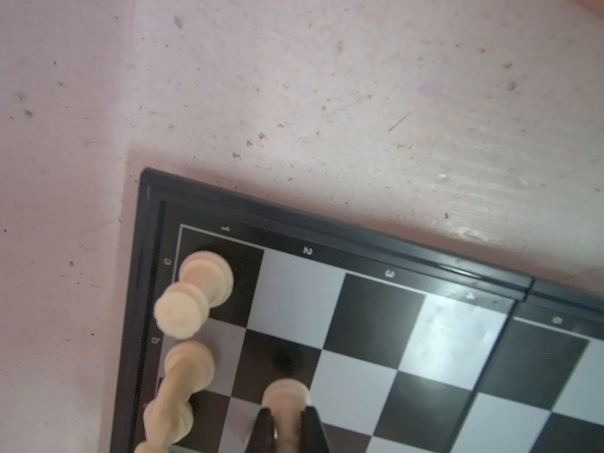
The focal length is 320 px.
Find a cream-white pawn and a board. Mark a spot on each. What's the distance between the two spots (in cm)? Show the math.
Cream-white pawn: pixel (182, 321), depth ≈ 7.9 cm
Board: pixel (489, 382), depth ≈ 11.0 cm
Difference in the image plane ≈ 10.0 cm
Depth difference = 11.0 − 7.9 = 3.1 cm
Distance = √(difference in the image plane² + depth difference²) = √(10.0² + 3.1²) = 10.5 cm
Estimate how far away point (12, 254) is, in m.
0.13
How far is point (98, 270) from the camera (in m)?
0.13
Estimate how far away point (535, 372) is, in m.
0.11
